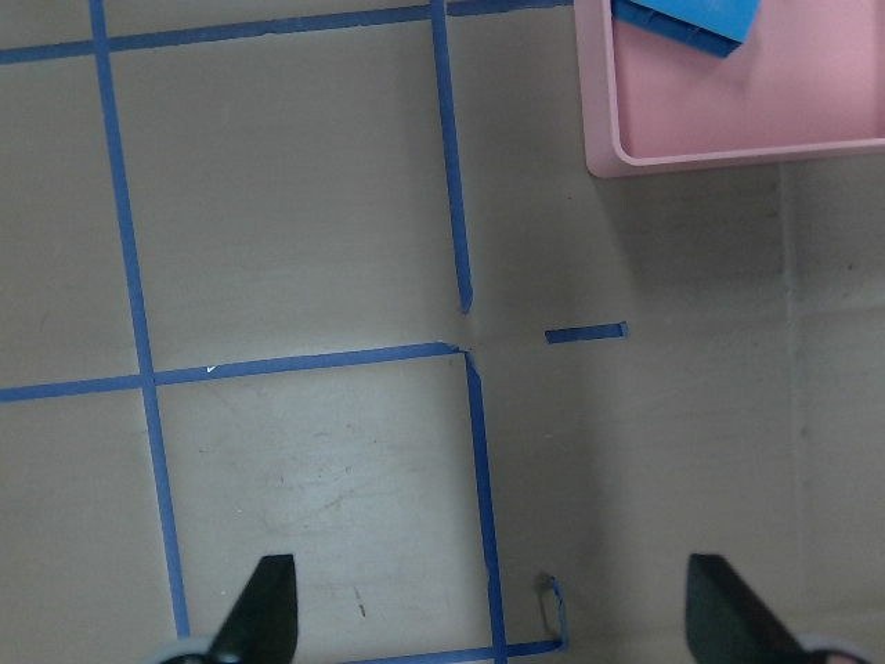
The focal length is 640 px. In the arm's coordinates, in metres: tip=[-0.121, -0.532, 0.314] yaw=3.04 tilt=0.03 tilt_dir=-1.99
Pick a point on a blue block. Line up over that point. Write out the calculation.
Blue block: pixel (714, 26)
Where the gripper would land: (459, 379)
Gap right in the picture ≈ 0.171 m
Gap up in the picture ≈ 0.242 m
Picture right, in the arm's axes = (cos(yaw), sin(yaw)) = (cos(3.04), sin(3.04)) = (-0.995, 0.101)
Picture up, in the arm's axes = (-sin(yaw), cos(yaw)) = (-0.101, -0.995)
Move = gap right · picture right + gap up · picture up = 0.171 · (-0.995, 0.101) + 0.242 · (-0.101, -0.995) = (-0.195, -0.224) m
Target = tip + move = (-0.121, -0.532) + (-0.195, -0.224) = (-0.316, -0.756) m
Length of the move = √((-0.195)² + (-0.224)²) = 0.297 m
Lined up already (within 0.02 m)? 0.297 ≥ 0.02, so no
